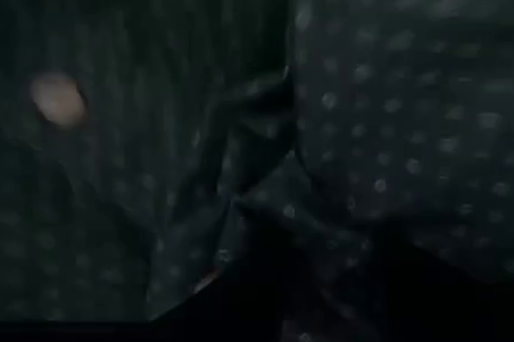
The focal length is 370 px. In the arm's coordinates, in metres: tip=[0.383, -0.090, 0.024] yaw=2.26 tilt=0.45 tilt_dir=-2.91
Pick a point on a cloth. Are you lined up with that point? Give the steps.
Cloth: pixel (329, 248)
Spot straight below the gripper: (331, 243)
Error right in the image ≈ -0.004 m
Error up in the image ≈ 0.000 m
Image right, in the arm's axes = (cos(yaw), sin(yaw)) = (cos(2.26), sin(2.26)) = (-0.636, 0.772)
Image up, in the arm's axes = (-sin(yaw), cos(yaw)) = (-0.772, -0.636)
Move = error right · image right + error up · image up = -0.004 · (-0.636, 0.772) + 0.000 · (-0.772, -0.636) = (0.003, -0.003) m
Goal = tip + move = (0.383, -0.090) + (0.003, -0.003) = (0.386, -0.093) m
Length of the move = √(0.003² + (-0.003)²) = 0.004 m
Lined up (within 0.02 m)? 0.004 < 0.02, so yes
